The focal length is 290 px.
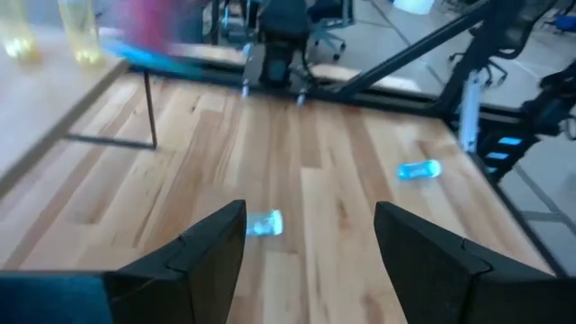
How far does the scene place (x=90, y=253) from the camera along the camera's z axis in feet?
0.919

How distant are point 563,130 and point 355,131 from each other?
1.642 feet

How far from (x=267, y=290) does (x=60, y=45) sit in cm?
30.6

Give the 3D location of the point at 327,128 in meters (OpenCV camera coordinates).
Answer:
(0.066, -0.064, 0.517)

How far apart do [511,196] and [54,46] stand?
2305 mm

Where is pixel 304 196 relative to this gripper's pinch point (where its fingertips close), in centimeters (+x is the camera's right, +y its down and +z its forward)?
(0.9, 2.4, 27.6)

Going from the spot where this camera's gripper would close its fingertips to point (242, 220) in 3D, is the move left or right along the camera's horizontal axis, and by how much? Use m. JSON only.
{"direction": "left", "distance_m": 0.025}

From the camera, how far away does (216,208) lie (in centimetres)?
34.6

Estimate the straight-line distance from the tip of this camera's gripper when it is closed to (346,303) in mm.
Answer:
220

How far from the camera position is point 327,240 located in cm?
34.0

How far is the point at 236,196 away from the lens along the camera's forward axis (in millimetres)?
365

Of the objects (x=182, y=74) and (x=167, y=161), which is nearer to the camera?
(x=167, y=161)

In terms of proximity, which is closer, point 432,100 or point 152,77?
point 152,77

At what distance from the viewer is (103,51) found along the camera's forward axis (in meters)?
0.278

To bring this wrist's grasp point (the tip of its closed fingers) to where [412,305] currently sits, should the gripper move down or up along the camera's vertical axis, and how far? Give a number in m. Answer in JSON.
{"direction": "down", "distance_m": 0.021}

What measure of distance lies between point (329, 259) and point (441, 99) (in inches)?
17.91

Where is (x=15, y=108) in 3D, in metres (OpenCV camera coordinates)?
(-0.190, -0.039, 0.200)

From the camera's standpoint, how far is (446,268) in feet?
0.219

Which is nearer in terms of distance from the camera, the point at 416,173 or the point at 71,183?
the point at 71,183

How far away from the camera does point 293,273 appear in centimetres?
30.2

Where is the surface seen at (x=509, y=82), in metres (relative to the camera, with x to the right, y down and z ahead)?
(2.371, -0.884, 3.105)

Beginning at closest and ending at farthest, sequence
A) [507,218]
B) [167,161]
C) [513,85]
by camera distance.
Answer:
[167,161] → [507,218] → [513,85]

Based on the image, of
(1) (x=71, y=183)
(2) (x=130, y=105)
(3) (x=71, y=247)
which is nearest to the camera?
(3) (x=71, y=247)

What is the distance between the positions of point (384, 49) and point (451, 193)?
3013mm

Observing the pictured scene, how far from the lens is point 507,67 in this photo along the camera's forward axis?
135.41 inches

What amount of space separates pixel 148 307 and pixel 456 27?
1.987 feet

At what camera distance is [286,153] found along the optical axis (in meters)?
0.445
